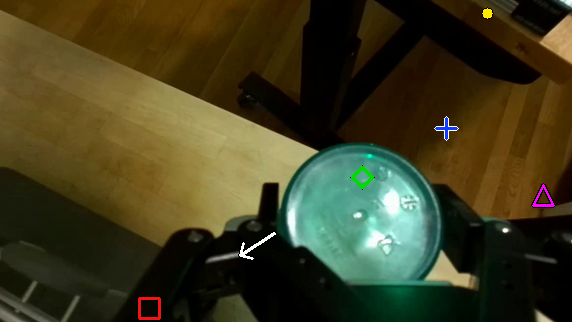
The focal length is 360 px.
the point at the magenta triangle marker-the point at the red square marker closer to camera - The point at the red square marker.
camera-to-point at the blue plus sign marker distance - 130 centimeters.
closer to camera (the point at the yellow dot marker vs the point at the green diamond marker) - The point at the green diamond marker.
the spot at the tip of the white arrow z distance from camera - 11 centimeters.
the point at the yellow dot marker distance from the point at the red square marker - 41 centimeters.
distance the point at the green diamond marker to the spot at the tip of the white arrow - 6 centimeters.
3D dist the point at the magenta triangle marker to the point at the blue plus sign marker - 39 centimeters.
